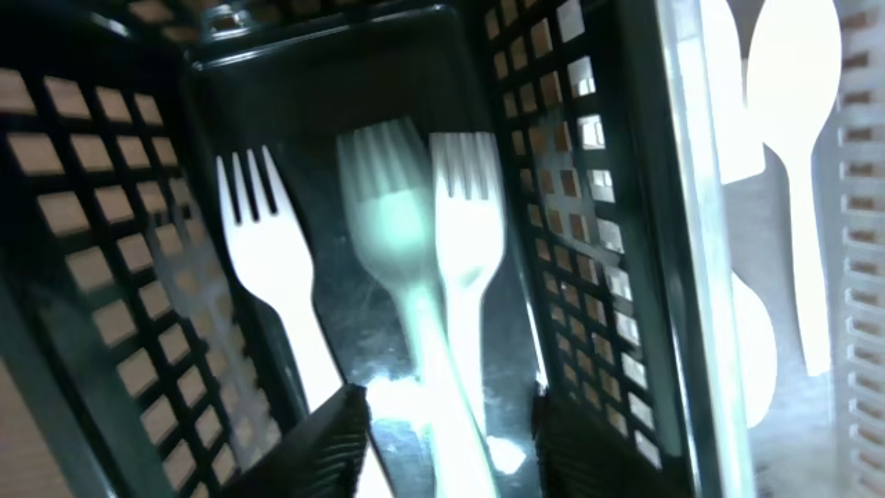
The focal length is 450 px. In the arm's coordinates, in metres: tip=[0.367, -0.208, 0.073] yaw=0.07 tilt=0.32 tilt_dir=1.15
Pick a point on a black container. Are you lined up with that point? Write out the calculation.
Black container: pixel (539, 69)
Spot straight below the gripper: (415, 315)
Gap right in the picture ≈ 0.030 m
Gap up in the picture ≈ 0.076 m
Picture right, in the arm's axes = (cos(yaw), sin(yaw)) = (cos(0.07), sin(0.07)) = (0.998, 0.070)
Picture up, in the arm's axes = (-sin(yaw), cos(yaw)) = (-0.070, 0.998)
Move = gap right × picture right + gap up × picture up = 0.030 × (0.998, 0.070) + 0.076 × (-0.070, 0.998) = (0.025, 0.078) m
New position = tip + move = (0.367, -0.208) + (0.025, 0.078) = (0.392, -0.130) m
Distance to move = √(0.025² + 0.078²) = 0.082 m
Lined up (within 0.02 m)? 0.082 ≥ 0.02, so no
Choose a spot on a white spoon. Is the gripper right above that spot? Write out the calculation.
White spoon: pixel (794, 69)
Spot straight below the gripper: (415, 315)
Gap right in the picture ≈ 0.148 m
Gap up in the picture ≈ 0.090 m
Picture right, in the arm's axes = (cos(yaw), sin(yaw)) = (cos(0.07), sin(0.07)) = (0.998, 0.070)
Picture up, in the arm's axes = (-sin(yaw), cos(yaw)) = (-0.070, 0.998)
Move = gap right × picture right + gap up × picture up = 0.148 × (0.998, 0.070) + 0.090 × (-0.070, 0.998) = (0.141, 0.100) m
New position = tip + move = (0.367, -0.208) + (0.141, 0.100) = (0.508, -0.108) m
Distance to move = √(0.141² + 0.100²) = 0.173 m
Lined up (within 0.02 m)? 0.173 ≥ 0.02, so no
